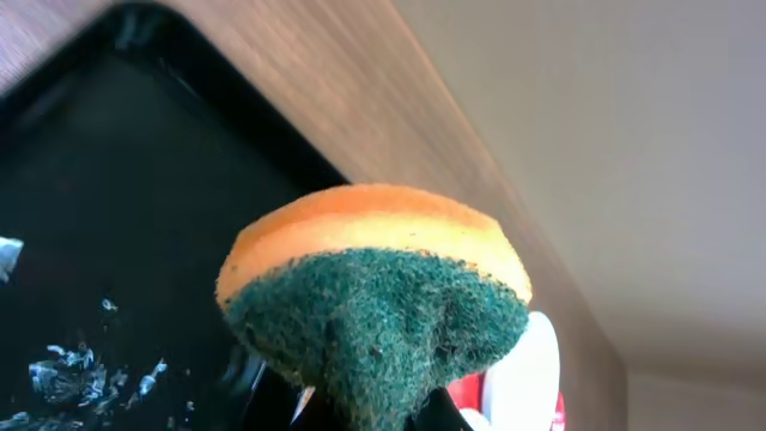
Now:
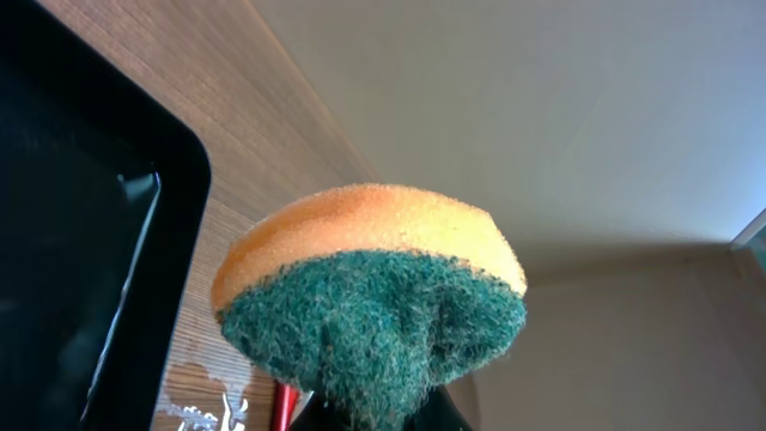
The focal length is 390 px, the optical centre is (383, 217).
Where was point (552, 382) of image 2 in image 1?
out of view
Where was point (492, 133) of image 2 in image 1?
[684, 199]
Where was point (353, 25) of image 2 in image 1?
[527, 81]
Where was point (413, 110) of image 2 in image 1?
[584, 166]
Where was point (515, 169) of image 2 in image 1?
[713, 242]
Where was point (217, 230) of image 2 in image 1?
hidden
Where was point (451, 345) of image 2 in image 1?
on the gripper
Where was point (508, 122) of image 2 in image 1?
[708, 189]
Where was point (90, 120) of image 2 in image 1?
[286, 176]
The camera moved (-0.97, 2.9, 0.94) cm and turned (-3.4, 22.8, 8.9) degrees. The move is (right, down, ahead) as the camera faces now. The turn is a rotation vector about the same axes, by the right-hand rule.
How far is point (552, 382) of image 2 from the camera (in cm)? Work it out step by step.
Same point in image 1: out of view, so can't triangulate
Estimated depth ≈ 107.8 cm
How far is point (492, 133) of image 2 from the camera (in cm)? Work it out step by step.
Same point in image 1: (684, 199)
Lens distortion: small
Without the rotation = (684, 199) rotated by (3.4, -22.8, -8.9) degrees = (482, 153)
Parallax in y = 153 − 133 = 20 px
Pixels from centre = 153 − 217 = -64 px
Depth = (focal length × move down − pixels from centre × move ahead) ÷ parallax = (390 × 2.9 − (-64) × 0.94) ÷ 20 = (1131 − (-60.16)) ÷ 20 = 1191.16 ÷ 20 = 59.6 cm
